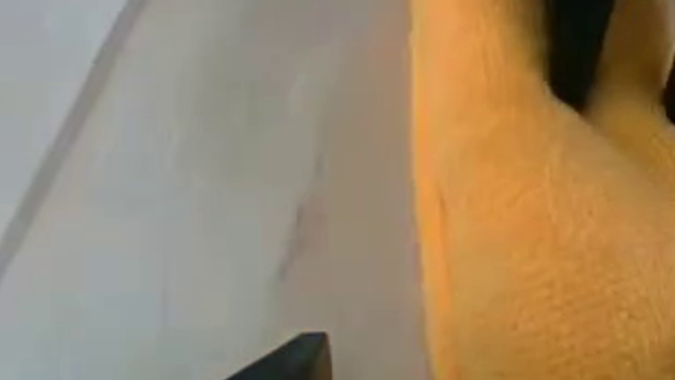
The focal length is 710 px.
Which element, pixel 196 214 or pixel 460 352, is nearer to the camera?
pixel 460 352

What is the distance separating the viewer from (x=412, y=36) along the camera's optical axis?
14.5 centimetres

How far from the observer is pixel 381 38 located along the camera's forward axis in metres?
0.153

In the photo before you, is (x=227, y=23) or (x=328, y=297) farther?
(x=227, y=23)

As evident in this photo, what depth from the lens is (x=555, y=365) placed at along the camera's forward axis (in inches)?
4.06

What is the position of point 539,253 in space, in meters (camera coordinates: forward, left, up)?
(0.111, -0.033, -0.010)

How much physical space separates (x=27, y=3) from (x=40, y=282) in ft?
0.184

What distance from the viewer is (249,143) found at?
13.9 cm

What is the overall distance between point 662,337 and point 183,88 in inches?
3.82

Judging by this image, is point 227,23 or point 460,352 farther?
point 227,23

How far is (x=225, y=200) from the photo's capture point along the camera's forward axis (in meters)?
0.133

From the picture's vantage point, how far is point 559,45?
125 millimetres

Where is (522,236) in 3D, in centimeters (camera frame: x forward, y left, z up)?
(11.3, -3.0, -0.8)

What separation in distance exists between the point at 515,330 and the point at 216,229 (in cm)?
5.6

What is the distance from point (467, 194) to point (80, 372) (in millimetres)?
69

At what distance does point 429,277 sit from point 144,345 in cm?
4.9

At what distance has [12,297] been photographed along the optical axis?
0.401 ft

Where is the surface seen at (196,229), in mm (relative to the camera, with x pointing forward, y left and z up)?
(130, 24, -7)

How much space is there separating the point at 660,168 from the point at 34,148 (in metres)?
0.111

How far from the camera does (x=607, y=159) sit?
12.0cm

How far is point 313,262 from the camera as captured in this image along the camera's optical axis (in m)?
0.130
